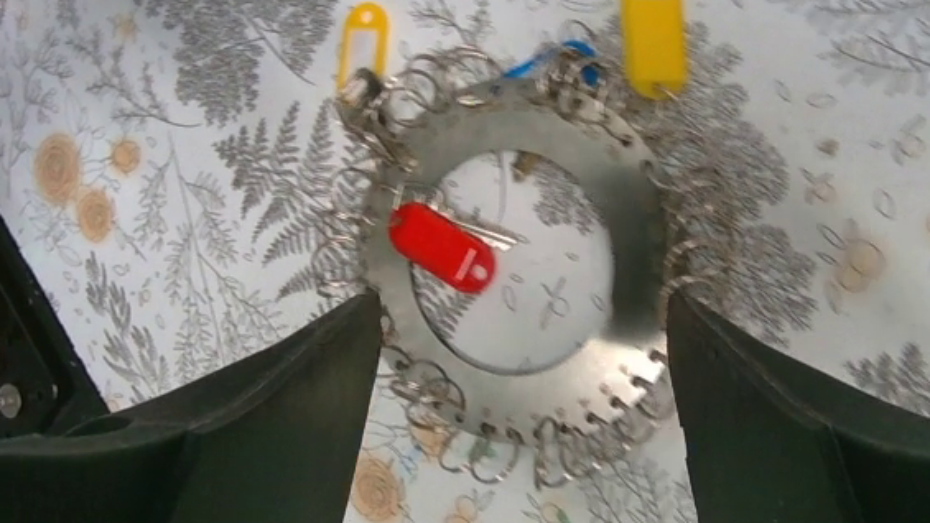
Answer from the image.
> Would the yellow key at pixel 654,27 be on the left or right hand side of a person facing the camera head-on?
left
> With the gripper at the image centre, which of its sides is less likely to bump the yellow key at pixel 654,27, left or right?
left
